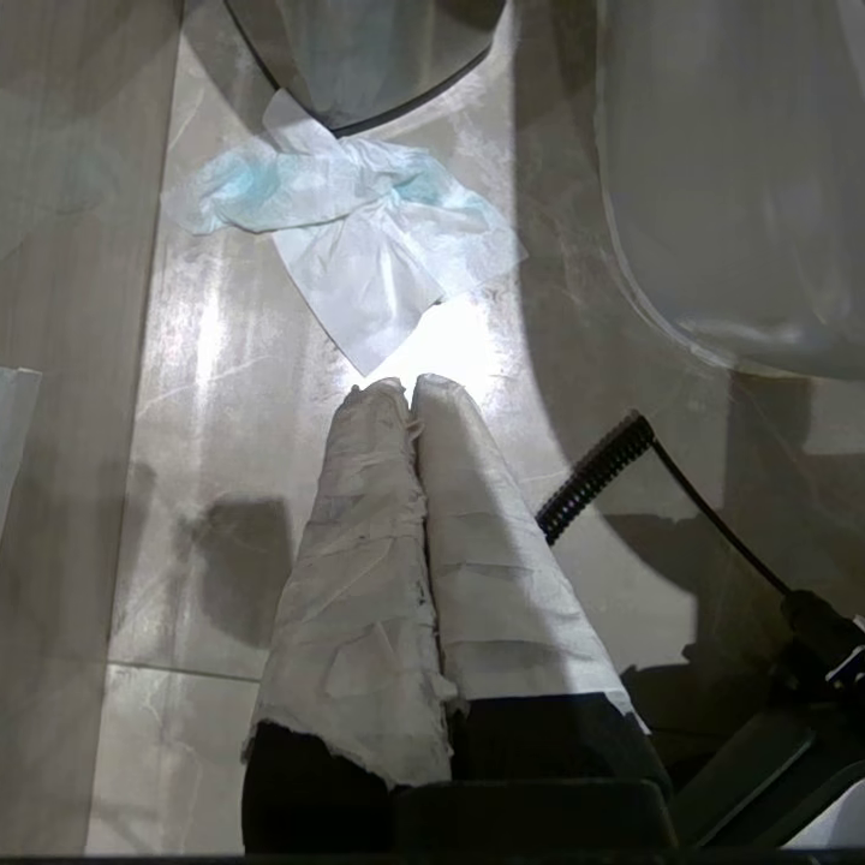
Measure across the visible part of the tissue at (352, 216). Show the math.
Actual size ≈ 13.9 cm
Edge pixels: (296, 285), (410, 147)
Apparent size = sqrt((410 - 296)^2 + (285 - 147)^2) = 179 px
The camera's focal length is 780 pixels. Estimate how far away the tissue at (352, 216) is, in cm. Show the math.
Depth = focal length * actual size / apparent size = 780 * 13.9 / 179 = 60.6 cm
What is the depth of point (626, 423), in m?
0.613
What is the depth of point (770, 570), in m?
0.611
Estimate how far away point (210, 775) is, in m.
0.610
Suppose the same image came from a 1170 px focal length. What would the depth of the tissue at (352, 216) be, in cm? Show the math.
Depth = focal length * actual size / apparent size = 1170 * 13.9 / 179 = 90.9 cm
